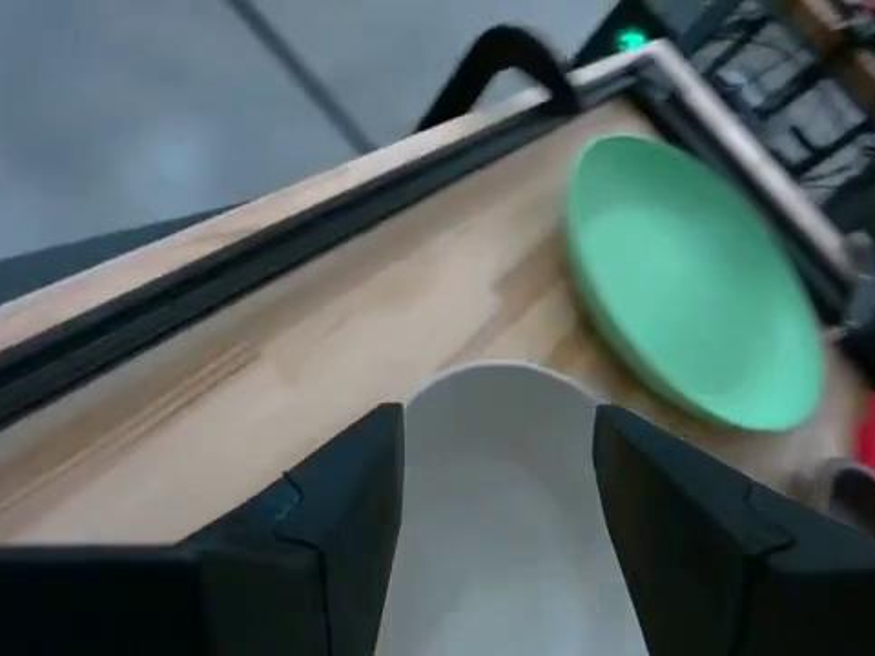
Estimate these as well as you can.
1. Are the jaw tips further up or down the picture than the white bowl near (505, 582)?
Up
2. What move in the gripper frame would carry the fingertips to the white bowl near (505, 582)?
Right by 14 mm, down by 154 mm, forward by 130 mm
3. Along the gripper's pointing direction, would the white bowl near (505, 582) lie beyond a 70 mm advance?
Yes
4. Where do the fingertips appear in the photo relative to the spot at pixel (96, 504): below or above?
Above
